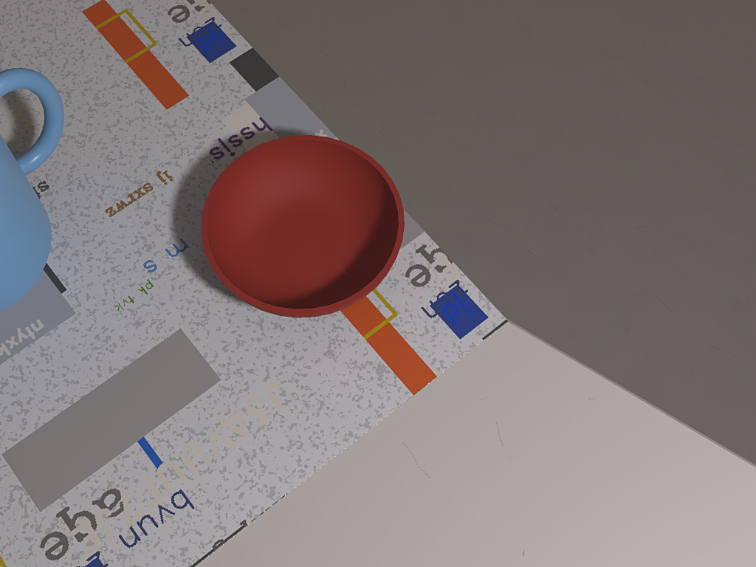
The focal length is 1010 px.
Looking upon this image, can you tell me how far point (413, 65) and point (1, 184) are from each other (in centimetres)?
132.3

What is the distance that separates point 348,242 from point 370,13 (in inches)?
51.91

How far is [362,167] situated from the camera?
1.738ft

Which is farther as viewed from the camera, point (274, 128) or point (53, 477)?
point (274, 128)

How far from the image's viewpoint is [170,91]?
57.7cm

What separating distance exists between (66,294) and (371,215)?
0.164m

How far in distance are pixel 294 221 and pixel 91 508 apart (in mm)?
177

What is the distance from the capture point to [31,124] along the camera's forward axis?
0.568m

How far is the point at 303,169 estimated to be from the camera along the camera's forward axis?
21.28 inches

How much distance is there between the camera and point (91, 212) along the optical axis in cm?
54.4

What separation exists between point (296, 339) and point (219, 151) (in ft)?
0.397

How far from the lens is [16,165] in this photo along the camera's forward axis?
49.3 cm

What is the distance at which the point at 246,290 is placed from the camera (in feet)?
1.666

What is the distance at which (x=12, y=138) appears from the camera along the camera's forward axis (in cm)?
56.4

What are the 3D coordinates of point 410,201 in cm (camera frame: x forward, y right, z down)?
(161.4, 5.3, -13.0)

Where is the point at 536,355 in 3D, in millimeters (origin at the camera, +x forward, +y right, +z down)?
(512, 80, 36)

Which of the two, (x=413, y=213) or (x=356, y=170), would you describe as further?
(x=413, y=213)

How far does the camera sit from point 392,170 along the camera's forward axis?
163.8 cm

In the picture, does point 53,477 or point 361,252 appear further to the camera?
point 361,252

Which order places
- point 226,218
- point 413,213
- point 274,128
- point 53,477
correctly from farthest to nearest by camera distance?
point 413,213 → point 274,128 → point 226,218 → point 53,477

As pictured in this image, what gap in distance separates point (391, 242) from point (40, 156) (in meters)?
0.189

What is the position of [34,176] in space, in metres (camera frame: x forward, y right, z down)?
(0.553, -0.189, -0.059)

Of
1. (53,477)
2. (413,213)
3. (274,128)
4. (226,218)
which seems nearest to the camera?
(53,477)
